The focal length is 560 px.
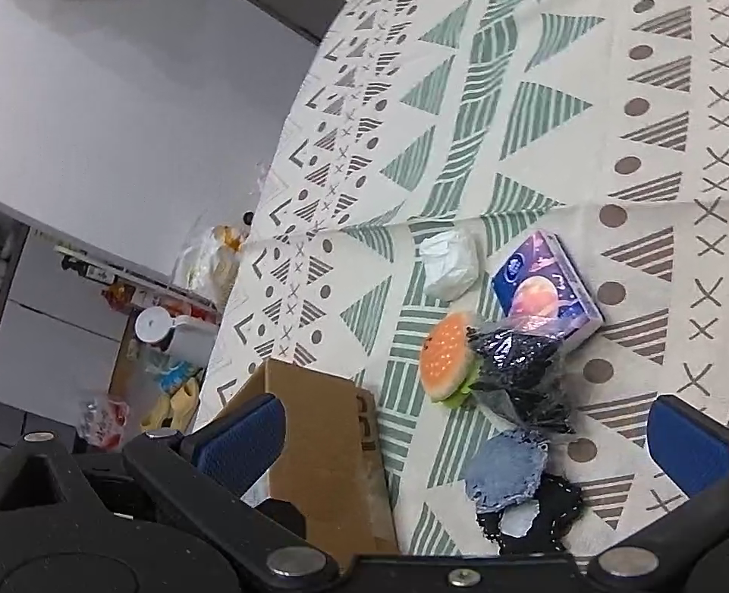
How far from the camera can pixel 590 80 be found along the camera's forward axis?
1.162 ft

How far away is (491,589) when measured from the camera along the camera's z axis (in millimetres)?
54

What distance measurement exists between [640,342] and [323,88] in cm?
58.5

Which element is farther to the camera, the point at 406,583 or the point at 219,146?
the point at 219,146

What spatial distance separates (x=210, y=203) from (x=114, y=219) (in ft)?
0.990

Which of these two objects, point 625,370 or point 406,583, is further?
point 625,370

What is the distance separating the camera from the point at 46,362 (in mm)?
2427

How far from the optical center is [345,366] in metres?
0.512

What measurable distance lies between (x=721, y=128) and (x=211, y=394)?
64.6 cm

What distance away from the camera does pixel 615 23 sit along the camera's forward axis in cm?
35.2

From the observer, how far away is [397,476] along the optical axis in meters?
0.398

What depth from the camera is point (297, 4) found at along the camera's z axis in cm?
163.9

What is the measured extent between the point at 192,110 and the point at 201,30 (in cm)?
26.2

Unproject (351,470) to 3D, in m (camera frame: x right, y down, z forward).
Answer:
(-0.012, 0.121, 0.385)

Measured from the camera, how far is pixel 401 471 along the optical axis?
39.5 cm

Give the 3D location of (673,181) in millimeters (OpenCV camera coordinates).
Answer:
(176, -65, 286)

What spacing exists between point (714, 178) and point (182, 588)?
0.316 meters

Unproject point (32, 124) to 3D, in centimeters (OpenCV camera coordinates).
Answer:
(-94.2, -44.5, 132.3)

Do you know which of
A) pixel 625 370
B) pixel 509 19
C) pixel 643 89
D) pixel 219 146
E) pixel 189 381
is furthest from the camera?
pixel 189 381

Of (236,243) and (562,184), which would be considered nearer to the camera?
(562,184)

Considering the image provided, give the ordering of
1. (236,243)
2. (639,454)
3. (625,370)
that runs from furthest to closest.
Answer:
(236,243), (625,370), (639,454)

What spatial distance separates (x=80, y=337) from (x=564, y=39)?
8.777 ft

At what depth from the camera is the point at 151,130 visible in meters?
1.530
